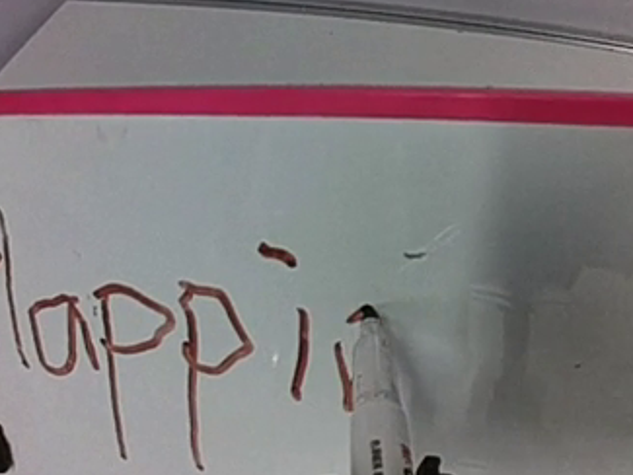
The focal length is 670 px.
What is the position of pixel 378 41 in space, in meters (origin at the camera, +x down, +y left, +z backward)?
(-0.167, -0.052, -0.555)

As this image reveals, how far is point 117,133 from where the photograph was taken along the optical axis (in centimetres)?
15.1

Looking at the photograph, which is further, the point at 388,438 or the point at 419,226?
the point at 419,226

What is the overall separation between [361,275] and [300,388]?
0.037 m

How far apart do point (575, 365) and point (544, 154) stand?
0.049 meters

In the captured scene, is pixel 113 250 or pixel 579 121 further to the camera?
pixel 113 250

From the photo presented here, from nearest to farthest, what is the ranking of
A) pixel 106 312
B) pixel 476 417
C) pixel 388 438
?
pixel 388 438, pixel 476 417, pixel 106 312

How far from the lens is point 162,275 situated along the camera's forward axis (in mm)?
163

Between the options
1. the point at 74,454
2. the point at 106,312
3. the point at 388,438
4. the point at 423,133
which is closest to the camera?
the point at 388,438

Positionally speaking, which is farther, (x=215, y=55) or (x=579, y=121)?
(x=215, y=55)

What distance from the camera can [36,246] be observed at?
0.569 feet

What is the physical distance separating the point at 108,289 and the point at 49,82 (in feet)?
1.789

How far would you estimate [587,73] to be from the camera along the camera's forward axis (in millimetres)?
478

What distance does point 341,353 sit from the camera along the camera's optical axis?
0.511 feet

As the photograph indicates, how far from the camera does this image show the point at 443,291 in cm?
14.1

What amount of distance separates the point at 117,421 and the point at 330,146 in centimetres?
11.0

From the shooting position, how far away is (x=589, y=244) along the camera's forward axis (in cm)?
12.7

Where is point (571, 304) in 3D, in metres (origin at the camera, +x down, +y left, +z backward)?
(0.015, -0.053, -0.134)

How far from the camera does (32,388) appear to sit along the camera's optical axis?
0.198 metres

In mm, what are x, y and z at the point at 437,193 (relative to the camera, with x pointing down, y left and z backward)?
(-9, -24, -133)

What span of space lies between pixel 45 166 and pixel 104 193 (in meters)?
0.019

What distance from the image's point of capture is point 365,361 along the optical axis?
0.417ft

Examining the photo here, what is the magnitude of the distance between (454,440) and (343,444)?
0.029m
